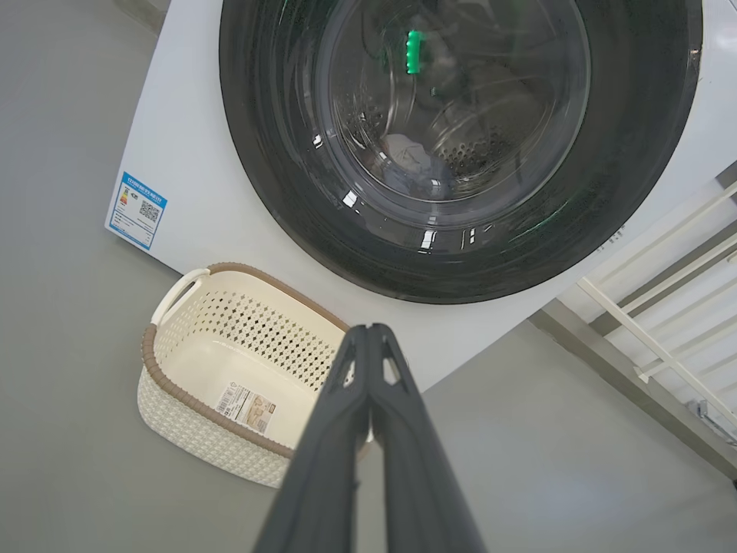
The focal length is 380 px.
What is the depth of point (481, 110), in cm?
44.2
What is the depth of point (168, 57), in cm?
41.7
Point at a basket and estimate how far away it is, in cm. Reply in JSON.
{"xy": [242, 340], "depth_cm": 58.8}
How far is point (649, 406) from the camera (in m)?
1.59
